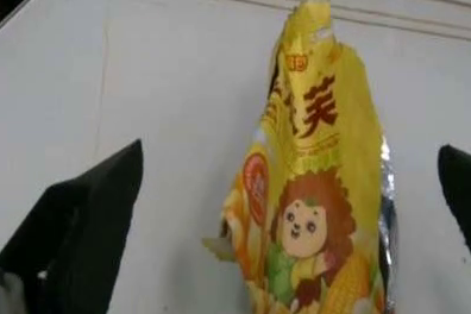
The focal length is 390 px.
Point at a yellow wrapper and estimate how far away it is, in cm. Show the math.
Position in the image: (327, 113)
Edges: (228, 195), (379, 184)
Size in pixels = √((379 − 228)² + (195 − 184)²) = 151 px
Real size ≈ 4.8 cm
Distance = focal length × real size / size in pixels = 390 × 4.8 / 151 = 12.4 cm
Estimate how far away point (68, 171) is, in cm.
15.6
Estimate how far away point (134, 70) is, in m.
0.186
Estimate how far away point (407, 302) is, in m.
0.128
